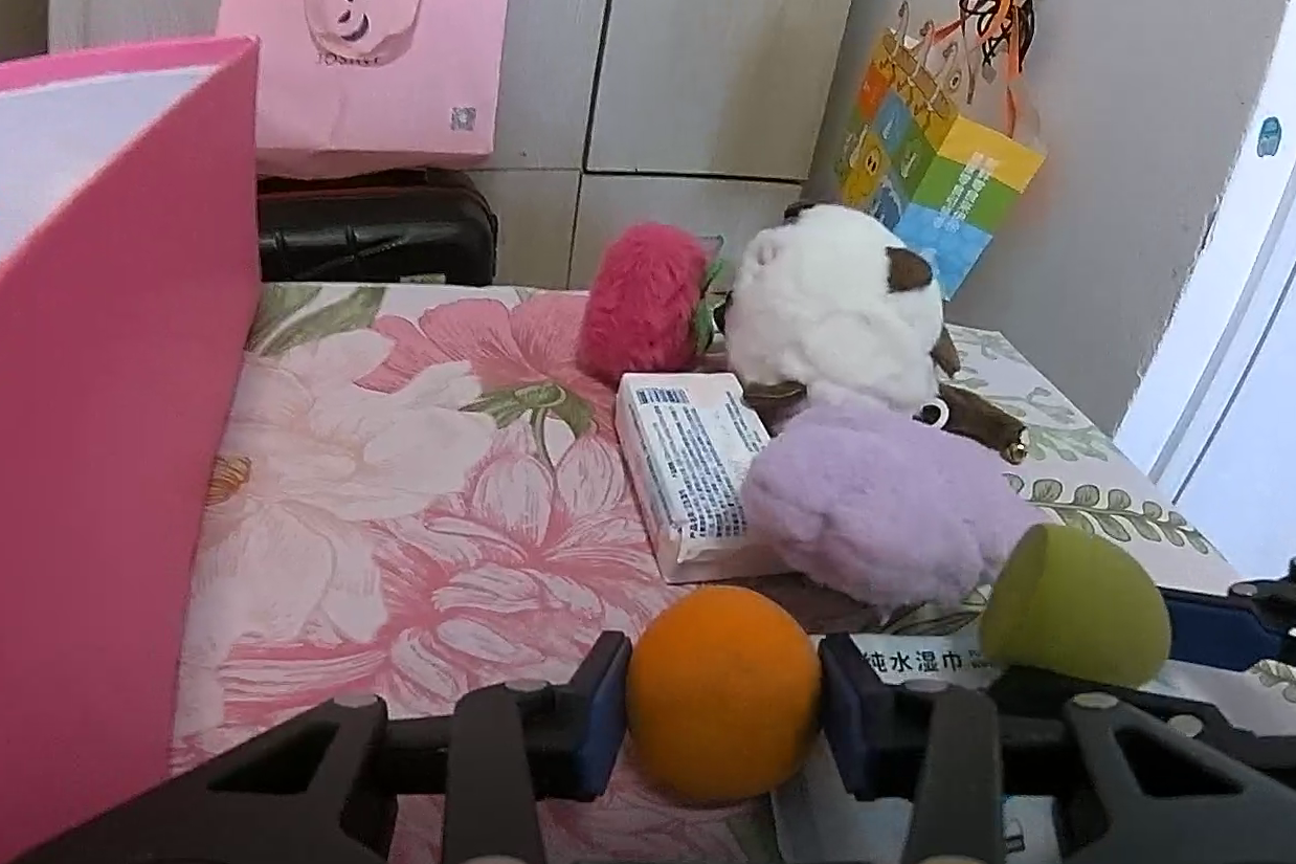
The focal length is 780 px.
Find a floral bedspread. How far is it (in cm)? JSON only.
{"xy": [375, 493], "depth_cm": 21.0}
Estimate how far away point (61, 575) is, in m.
0.086
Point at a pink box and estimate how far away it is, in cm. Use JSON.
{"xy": [50, 451], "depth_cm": 8.5}
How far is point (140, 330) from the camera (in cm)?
12.7
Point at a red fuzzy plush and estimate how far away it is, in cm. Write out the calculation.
Location: (642, 310)
Endpoints: (585, 306), (724, 306)
Size in pixels = 724 - 585 = 139 px
True size ≈ 4.8 cm
Distance from the camera = focal length * true size / size in pixels = 780 * 4.8 / 139 = 26.9 cm
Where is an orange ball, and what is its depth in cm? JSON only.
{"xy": [720, 692], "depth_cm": 13.2}
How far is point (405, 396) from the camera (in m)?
0.249
